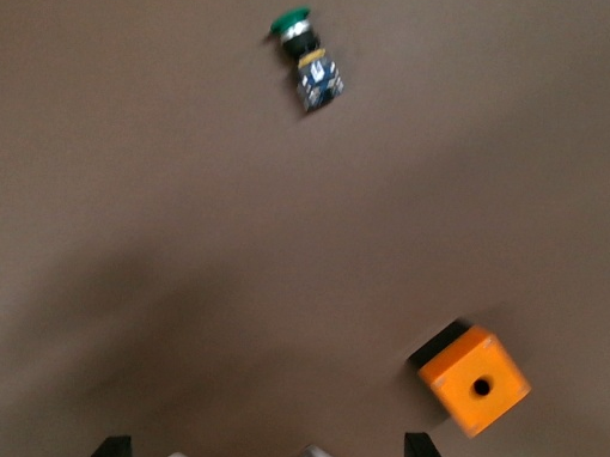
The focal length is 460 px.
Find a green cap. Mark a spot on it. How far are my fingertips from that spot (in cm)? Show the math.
Where the fingertips would meet: at (268, 442), depth ≈ 16.4 cm
Green cap: at (298, 14), depth ≈ 38.9 cm
Forward = object depth - fingertip depth = 38.9 - 16.4 = 22.5 cm
Right of the fingertips ≈ 1.0 cm
Down from the fingertips ≈ -27.8 cm
Total distance = sqrt(forward^2 + right^2 + down^2) = sqrt(22.5^2 + 1.0^2 + (-27.8)^2) = 35.8 cm
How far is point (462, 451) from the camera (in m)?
0.53
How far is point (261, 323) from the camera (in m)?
0.47
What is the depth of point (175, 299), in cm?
44.7
